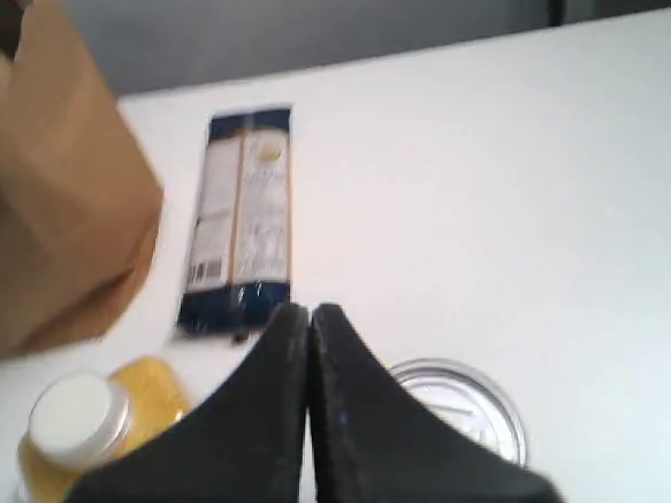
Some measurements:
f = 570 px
how far do the fingers have to go forward to get to the bag @ x=31, y=214
The bag @ x=31, y=214 is 24.4 cm ahead.
how far do the fingers have to go forward to get to the bottle @ x=108, y=434
The bottle @ x=108, y=434 is 9.7 cm ahead.
how far should the hand go to the side and up or down to be in front of the bottle @ x=108, y=434
Shift 8.3 cm to the left and 10.0 cm down.
Estimate how far the bag @ x=31, y=214 sits to the left or right of the gripper tips.
My estimate is 17.2 cm to the left.
